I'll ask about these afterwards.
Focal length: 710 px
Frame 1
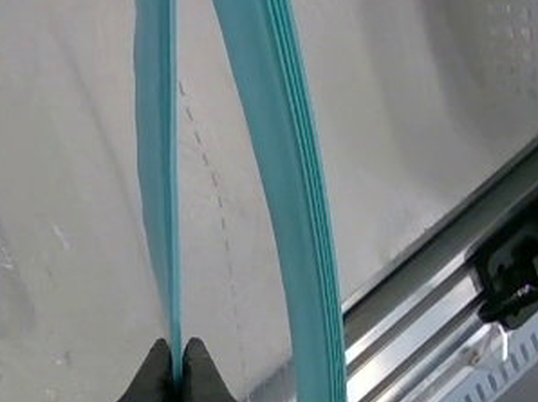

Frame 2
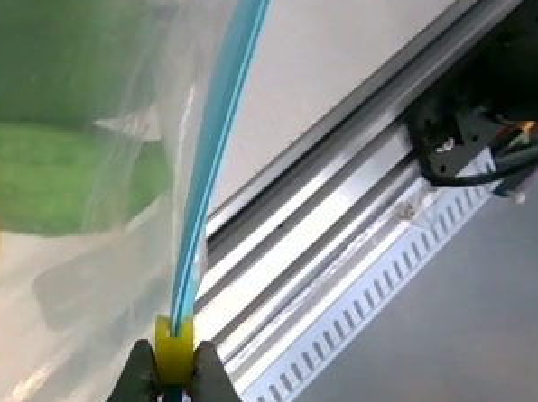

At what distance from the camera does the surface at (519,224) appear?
24.6 in

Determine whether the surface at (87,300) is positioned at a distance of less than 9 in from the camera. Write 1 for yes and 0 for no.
0

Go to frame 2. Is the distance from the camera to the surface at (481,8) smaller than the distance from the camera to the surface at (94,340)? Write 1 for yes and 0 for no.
0

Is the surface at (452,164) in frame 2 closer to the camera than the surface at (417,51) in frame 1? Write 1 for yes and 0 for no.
0

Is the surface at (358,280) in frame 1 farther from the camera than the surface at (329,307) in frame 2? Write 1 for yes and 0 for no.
0

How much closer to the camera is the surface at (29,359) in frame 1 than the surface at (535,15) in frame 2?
10.0 in

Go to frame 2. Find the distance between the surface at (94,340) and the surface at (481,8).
14.5 in

